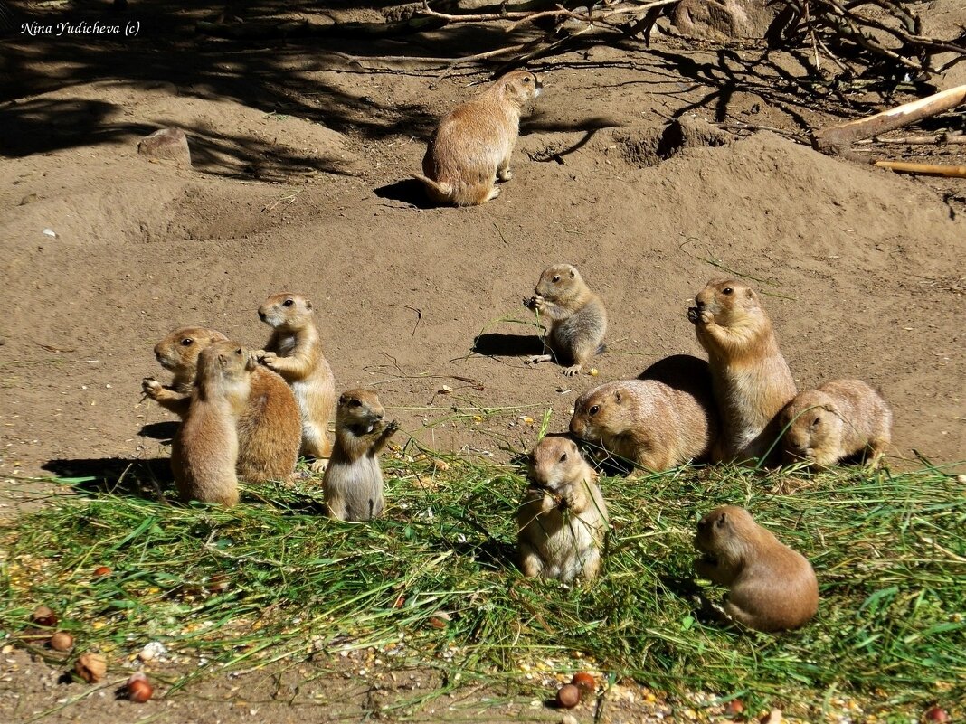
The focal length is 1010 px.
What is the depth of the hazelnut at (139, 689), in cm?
384.8
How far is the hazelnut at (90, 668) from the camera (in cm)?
397.9
